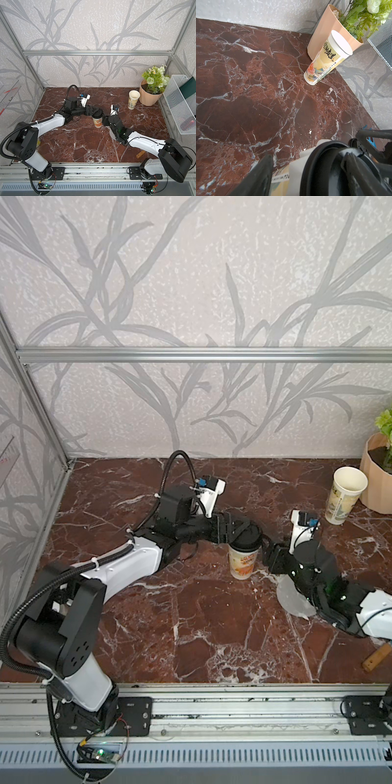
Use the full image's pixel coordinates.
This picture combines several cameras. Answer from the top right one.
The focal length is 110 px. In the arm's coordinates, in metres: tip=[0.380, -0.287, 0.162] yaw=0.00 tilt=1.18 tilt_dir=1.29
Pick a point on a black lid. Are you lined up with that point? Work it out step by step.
Black lid: at (323, 152)
Spot straight below the gripper: (308, 159)
Offset right in the image ~ 0.014 m
Offset up in the image ~ 0.006 m
Image right, in the arm's axes = (cos(yaw), sin(yaw)) = (cos(0.00), sin(0.00)) = (1.000, 0.000)
Image up, in the arm's axes = (-sin(yaw), cos(yaw)) = (0.000, 1.000)
Move = offset right * image right + offset up * image up = 0.014 * (1.000, 0.000) + 0.006 * (0.000, 1.000) = (0.014, 0.006) m
Target = tip + move = (0.380, -0.287) + (0.014, 0.006) = (0.394, -0.281) m
Length of the move = sqrt(0.014**2 + 0.006**2) = 0.015 m
Lined up (within 0.02 m)? 0.015 < 0.02, so yes
